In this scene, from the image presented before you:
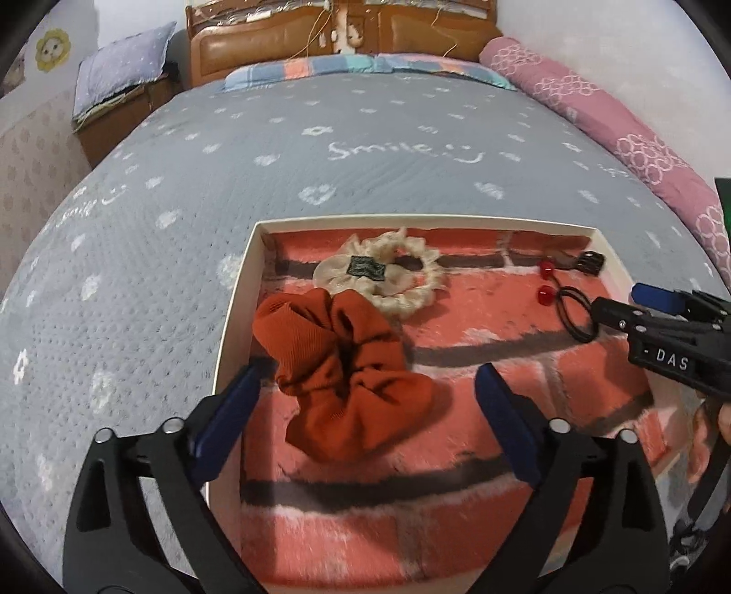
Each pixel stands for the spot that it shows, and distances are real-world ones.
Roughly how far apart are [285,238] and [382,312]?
99mm

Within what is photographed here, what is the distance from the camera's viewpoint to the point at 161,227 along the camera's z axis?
26.1 cm

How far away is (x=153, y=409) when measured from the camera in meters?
0.140

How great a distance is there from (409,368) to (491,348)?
0.193 ft

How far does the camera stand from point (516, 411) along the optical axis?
78mm

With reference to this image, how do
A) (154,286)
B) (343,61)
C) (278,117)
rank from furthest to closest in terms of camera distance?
(343,61) → (278,117) → (154,286)

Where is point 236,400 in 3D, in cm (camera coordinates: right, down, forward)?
(-4.7, 4.0, 8.9)

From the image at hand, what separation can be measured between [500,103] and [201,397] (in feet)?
3.286

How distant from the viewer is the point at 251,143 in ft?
1.311

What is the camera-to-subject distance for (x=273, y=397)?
0.153 metres

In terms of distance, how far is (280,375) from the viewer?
4.95 inches

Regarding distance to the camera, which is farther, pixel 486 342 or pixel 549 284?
pixel 549 284

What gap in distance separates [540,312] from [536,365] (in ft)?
0.159

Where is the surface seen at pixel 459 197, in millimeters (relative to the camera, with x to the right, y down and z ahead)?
(104, -104, 289)

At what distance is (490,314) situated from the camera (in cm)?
19.1

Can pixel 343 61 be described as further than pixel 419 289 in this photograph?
Yes

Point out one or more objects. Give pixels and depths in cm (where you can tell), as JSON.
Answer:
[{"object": "cream scrunchie", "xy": [389, 273], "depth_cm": 19.8}, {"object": "rust-orange scrunchie", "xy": [346, 370]}, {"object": "pillow", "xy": [124, 64]}, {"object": "shallow white-rimmed tray", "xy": [238, 292], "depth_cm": 16.3}, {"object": "wooden headboard", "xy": [338, 41]}]

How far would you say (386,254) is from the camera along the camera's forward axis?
0.647 ft
